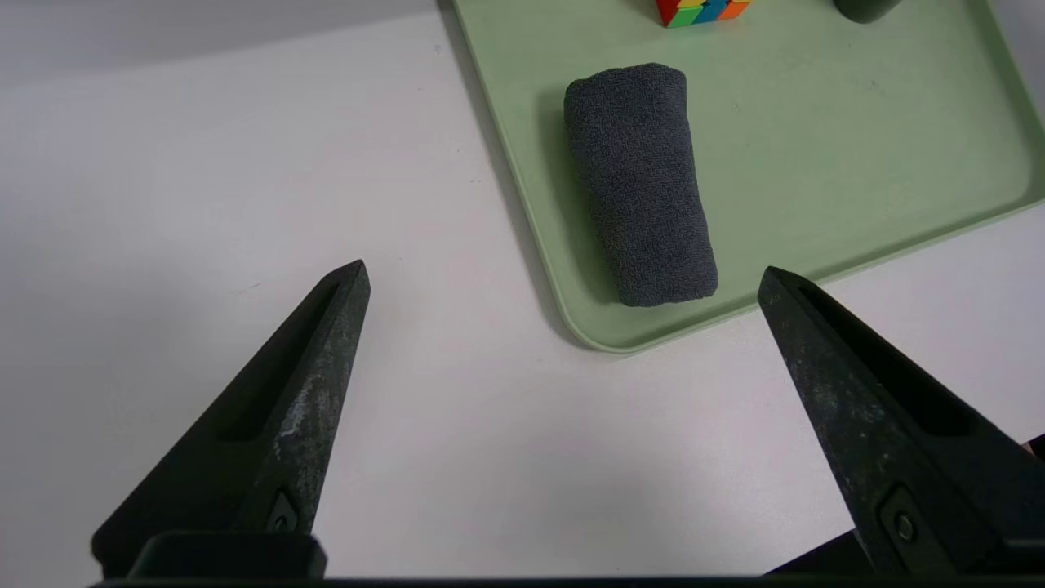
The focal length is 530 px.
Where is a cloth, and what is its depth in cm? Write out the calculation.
Pixel: (640, 184)
Edge pixels: (619, 68), (658, 306)
Size in pixels = sqrt((658 - 619)**2 + (306 - 68)**2) = 241 px
Actual size ~ 12.6 cm
Distance from the camera = focal length * actual size / size in pixels = 530 * 12.6 / 241 = 27.7 cm
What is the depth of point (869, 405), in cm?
8.2
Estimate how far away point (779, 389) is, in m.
0.311
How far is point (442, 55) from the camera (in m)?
0.306
